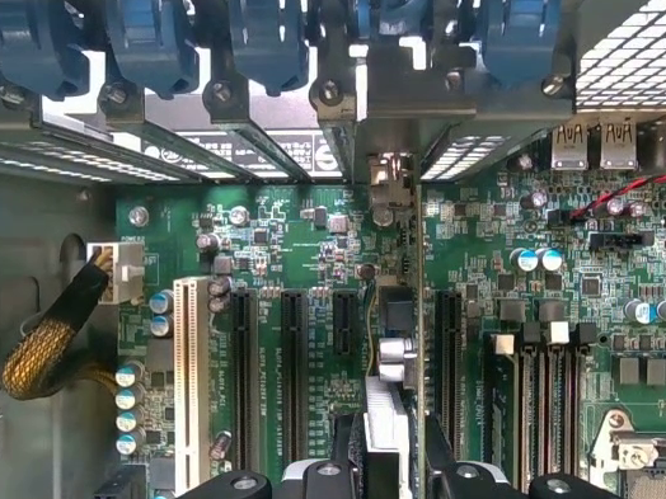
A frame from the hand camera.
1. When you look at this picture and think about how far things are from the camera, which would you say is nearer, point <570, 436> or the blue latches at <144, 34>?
the blue latches at <144, 34>
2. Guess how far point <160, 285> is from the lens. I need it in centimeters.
20.9 cm
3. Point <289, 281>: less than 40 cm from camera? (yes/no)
yes
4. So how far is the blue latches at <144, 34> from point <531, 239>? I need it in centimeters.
16.4 cm
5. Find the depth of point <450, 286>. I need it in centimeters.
20.1 cm
